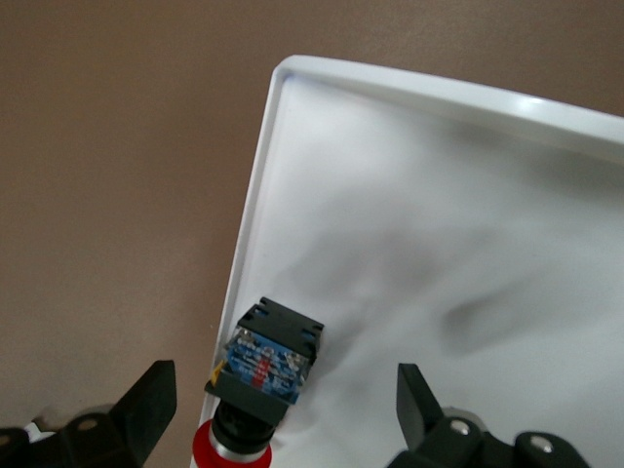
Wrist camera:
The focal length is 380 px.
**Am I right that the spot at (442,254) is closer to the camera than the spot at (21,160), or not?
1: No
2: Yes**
2

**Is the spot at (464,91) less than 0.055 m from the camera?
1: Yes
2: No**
2

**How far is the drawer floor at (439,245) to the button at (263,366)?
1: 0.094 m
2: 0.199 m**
1

